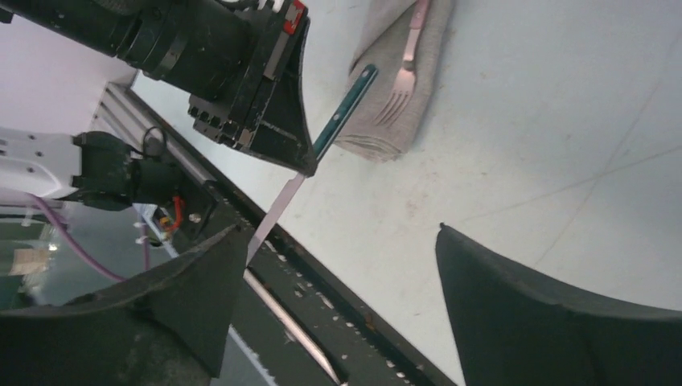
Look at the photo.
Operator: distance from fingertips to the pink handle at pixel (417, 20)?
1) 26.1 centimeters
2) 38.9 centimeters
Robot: 1)
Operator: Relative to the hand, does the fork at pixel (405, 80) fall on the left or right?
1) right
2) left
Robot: 1)
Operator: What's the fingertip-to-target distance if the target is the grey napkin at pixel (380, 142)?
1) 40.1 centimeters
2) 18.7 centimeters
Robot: 2)
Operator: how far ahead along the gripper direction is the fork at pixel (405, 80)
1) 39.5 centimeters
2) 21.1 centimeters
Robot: 2)
